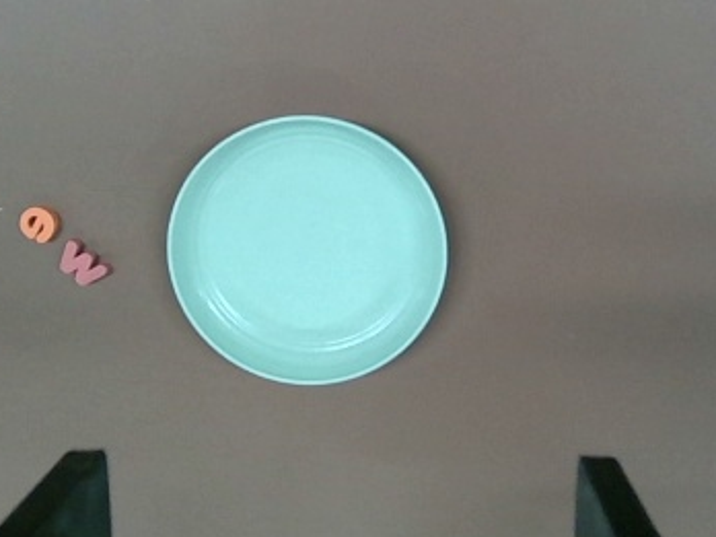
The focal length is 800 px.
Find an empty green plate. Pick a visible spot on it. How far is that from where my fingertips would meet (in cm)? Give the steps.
Where the fingertips would meet: pixel (349, 474), depth ≈ 16.4 cm
Empty green plate: pixel (309, 249), depth ≈ 58.4 cm
Ahead = object depth - fingertip depth = 58.4 - 16.4 = 42.0 cm
Right of the fingertips ≈ -5.7 cm
Down from the fingertips ≈ -1.2 cm
Total distance = sqrt(ahead^2 + right^2 + down^2) = sqrt(42.0^2 + (-5.7)^2 + (-1.2)^2) = 42.4 cm
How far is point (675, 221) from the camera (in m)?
0.580
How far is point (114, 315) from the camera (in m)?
0.603
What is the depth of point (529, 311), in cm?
59.6
